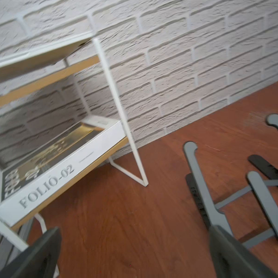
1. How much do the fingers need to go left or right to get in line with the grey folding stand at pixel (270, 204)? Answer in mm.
222 mm right
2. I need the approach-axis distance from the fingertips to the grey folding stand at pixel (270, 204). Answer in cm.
12.4 cm
